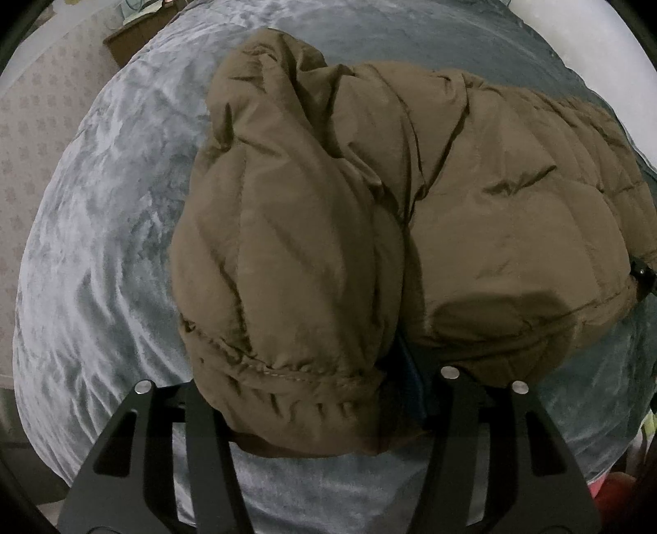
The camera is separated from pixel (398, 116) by 0.129 m.
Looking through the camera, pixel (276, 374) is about 0.068 m away.
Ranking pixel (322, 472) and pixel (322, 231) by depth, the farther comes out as pixel (322, 472).
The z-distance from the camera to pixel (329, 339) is 0.071 m.
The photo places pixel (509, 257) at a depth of 0.109 m.
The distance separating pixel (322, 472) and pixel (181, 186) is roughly 0.452 m.
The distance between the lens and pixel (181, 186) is 0.350 m.
